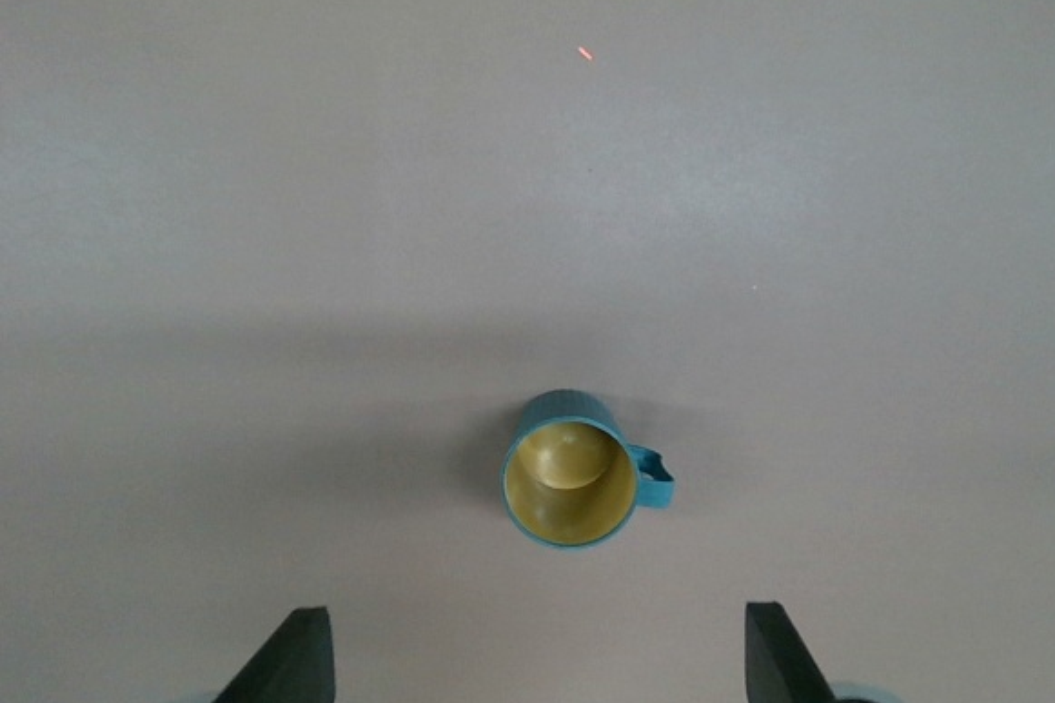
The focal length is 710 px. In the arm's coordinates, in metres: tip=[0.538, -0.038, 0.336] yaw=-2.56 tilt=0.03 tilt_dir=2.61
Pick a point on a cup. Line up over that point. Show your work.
Cup: at (572, 489)
Where the gripper would land: (559, 378)
Offset right in the image ~ 0.008 m
Offset up in the image ~ -0.079 m
Image right, in the arm's axes = (cos(yaw), sin(yaw)) = (cos(-2.56), sin(-2.56)) = (-0.836, -0.549)
Image up, in the arm's axes = (-sin(yaw), cos(yaw)) = (0.549, -0.836)
Move = offset right * image right + offset up * image up = 0.008 * (-0.836, -0.549) + (-0.079) * (0.549, -0.836) = (-0.050, 0.062) m
New position = tip + move = (0.538, -0.038) + (-0.050, 0.062) = (0.488, 0.024) m
Length of the move = sqrt((-0.050)**2 + 0.062**2) = 0.080 m
Lined up before moving (within 0.02 m)? 0.080 >= 0.02, so no
